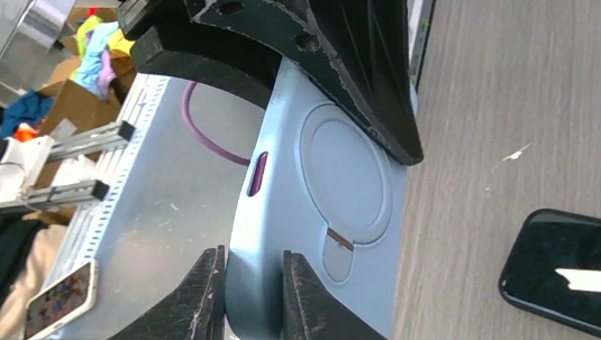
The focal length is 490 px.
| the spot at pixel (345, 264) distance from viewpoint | 18 cm |
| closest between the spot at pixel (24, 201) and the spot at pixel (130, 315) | the spot at pixel (130, 315) |
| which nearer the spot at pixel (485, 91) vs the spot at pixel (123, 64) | the spot at pixel (485, 91) |
